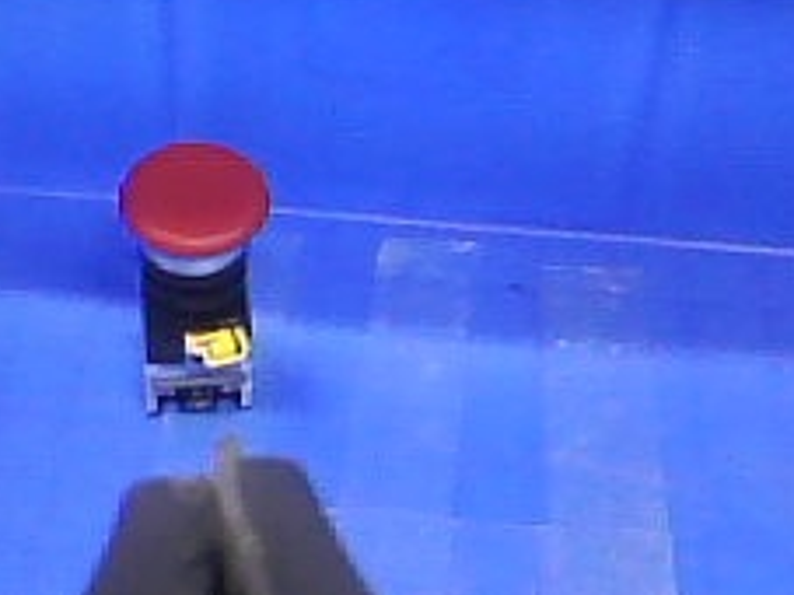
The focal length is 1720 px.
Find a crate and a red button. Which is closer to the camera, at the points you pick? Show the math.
Crate: pixel (781, 267), depth ≈ 51.5 cm
Red button: pixel (190, 197), depth ≈ 44.2 cm
Comparison: 44.2 < 51.5
Answer: red button
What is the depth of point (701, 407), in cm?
48.0
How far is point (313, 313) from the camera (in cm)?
50.9
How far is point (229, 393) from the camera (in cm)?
47.6
